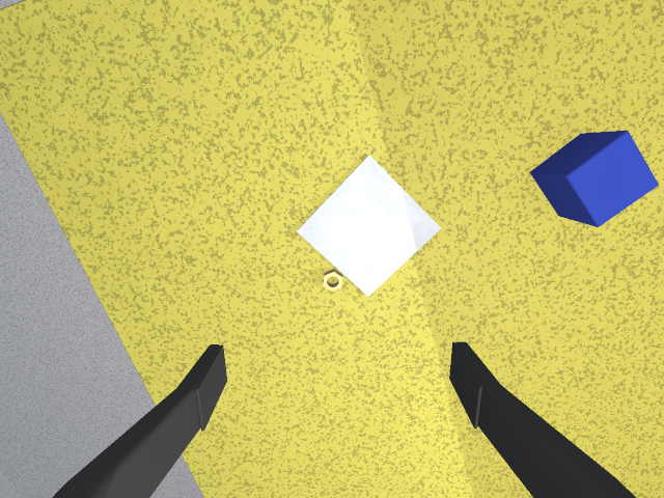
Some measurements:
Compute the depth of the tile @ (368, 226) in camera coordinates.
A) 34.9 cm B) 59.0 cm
A
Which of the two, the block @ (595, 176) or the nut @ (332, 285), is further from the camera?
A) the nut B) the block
A
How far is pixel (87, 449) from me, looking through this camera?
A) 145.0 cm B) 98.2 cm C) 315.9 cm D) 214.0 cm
A
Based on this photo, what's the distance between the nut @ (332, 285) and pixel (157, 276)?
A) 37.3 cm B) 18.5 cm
B
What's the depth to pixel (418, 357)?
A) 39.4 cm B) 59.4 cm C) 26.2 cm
A
